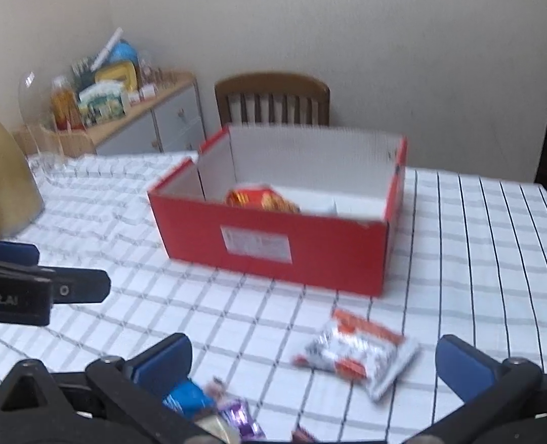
The extra depth of the spot at pixel (102, 346) over the spot at pixel (29, 367) is 31 cm.
Of the spot at pixel (143, 234) and the spot at pixel (171, 39), the camera is farther from the spot at pixel (171, 39).
The depth of the spot at pixel (288, 5) is 110 cm.
The image puts the spot at pixel (514, 62) at a depth of 97 cm.
The camera sees the spot at pixel (6, 348) at a depth of 38 cm.
